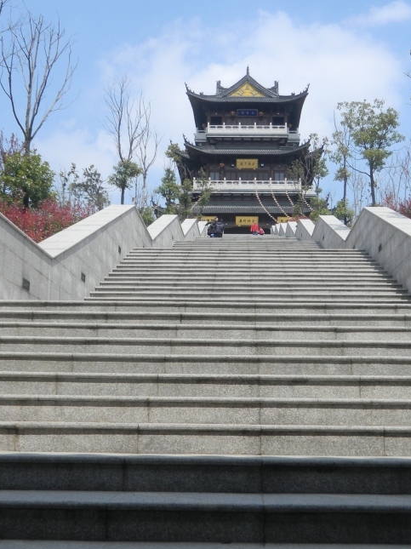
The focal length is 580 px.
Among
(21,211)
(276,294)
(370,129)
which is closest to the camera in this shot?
(276,294)

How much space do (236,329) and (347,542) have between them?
106 inches

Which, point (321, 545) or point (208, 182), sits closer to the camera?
point (321, 545)

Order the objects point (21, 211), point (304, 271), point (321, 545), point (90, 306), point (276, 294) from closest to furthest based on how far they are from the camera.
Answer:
point (321, 545) → point (90, 306) → point (276, 294) → point (304, 271) → point (21, 211)

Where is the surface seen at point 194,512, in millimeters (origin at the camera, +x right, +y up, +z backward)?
(-53, -1208, -2947)

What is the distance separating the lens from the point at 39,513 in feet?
9.90

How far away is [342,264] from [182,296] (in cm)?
361

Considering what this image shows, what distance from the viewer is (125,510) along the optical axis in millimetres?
2961

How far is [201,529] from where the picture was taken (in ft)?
9.64

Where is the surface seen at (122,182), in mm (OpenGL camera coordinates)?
(-3609, 4055, -25517)

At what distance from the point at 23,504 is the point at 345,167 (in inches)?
1273

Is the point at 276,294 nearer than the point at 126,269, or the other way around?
the point at 276,294

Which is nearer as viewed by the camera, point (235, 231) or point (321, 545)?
point (321, 545)

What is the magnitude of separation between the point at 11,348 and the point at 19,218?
8.07 m

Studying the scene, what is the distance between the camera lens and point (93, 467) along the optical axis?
133 inches

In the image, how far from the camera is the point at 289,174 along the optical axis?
145 ft

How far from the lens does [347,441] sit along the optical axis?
358 cm

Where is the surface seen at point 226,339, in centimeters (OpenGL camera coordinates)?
(20, -58, -519)

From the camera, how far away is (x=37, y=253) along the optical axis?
7.24 metres

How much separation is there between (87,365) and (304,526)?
2.34 m

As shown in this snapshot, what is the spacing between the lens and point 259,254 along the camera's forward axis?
11.0 metres

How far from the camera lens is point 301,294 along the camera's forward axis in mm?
7282

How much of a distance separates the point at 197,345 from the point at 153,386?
798 millimetres
